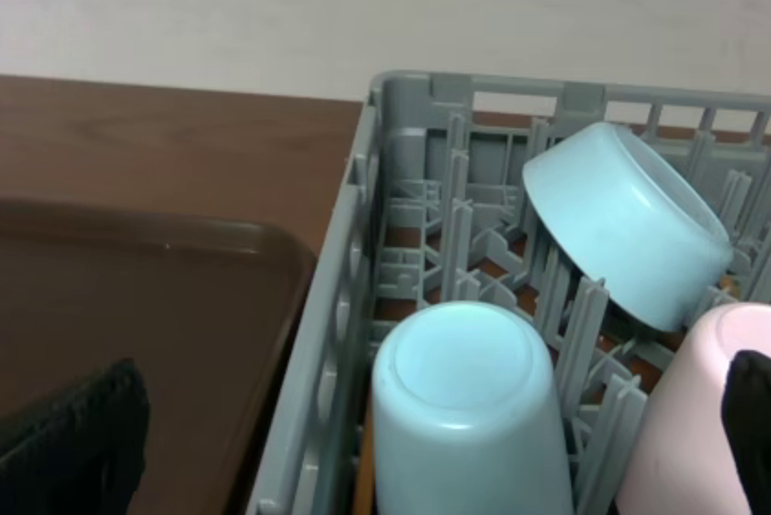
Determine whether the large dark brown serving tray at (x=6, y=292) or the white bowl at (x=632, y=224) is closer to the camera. white bowl
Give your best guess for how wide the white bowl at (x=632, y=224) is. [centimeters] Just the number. 10.1
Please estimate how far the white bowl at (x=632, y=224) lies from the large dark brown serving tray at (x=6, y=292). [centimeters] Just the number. 34.9
